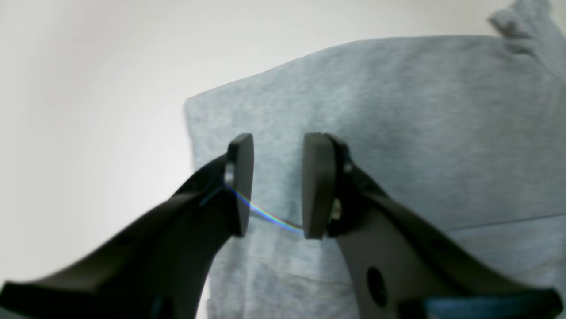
<question>Along the viewing direction, how far away is pixel (66, 196)?
1) 427 millimetres
2) 221 millimetres</question>
<answer>2)</answer>
<question>Quick one: pixel (391, 242) nearer the lens than pixel (127, 47)?
1) No
2) Yes</question>
<answer>2)</answer>
<question>Tell me how far into the scene pixel (219, 15) sits, measured from the camera.
1) 260 millimetres
2) 164 millimetres</question>
<answer>1)</answer>
<question>Range to pixel (166, 88)?
1) 116 millimetres
2) 55 millimetres
3) 243 millimetres</question>
<answer>3)</answer>
